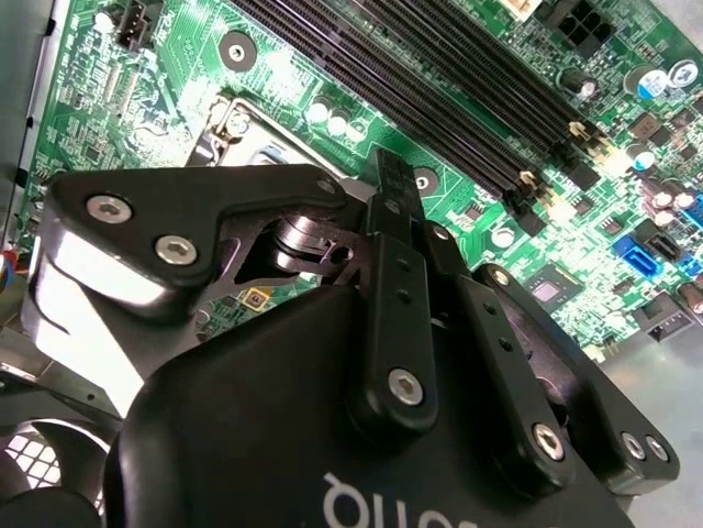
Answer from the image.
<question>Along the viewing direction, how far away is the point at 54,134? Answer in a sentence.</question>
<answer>Seen from the camera, the point at 54,134 lies at a depth of 160 millimetres.</answer>
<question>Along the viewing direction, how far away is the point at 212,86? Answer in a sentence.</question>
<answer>Seen from the camera, the point at 212,86 lies at a depth of 145 millimetres.</answer>
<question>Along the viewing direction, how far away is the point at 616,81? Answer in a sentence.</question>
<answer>Seen from the camera, the point at 616,81 lies at a depth of 132 millimetres.</answer>
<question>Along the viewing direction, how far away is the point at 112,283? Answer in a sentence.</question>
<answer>Seen from the camera, the point at 112,283 lies at a depth of 71 millimetres.</answer>
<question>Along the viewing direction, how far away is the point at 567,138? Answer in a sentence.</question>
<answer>Seen from the camera, the point at 567,138 lies at a depth of 137 millimetres.</answer>
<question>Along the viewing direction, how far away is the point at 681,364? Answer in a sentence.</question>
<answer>Seen from the camera, the point at 681,364 lies at a depth of 188 millimetres.</answer>
